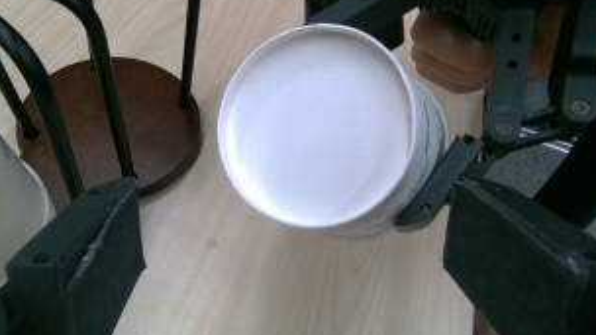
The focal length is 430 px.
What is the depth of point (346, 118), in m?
0.11
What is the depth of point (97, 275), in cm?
7.3
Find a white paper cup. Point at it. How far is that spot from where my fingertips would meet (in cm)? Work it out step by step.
Where the fingertips would meet: pixel (289, 202), depth ≈ 11.4 cm
White paper cup: pixel (332, 120), depth ≈ 11.1 cm
Ahead = object depth - fingertip depth = 11.1 - 11.4 = -0.3 cm
Right of the fingertips ≈ 1.1 cm
Down from the fingertips ≈ -2.2 cm
Total distance = √(ahead² + right² + down²) = √((-0.3)² + 1.1² + (-2.2)²) = 2.5 cm
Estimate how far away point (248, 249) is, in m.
0.24
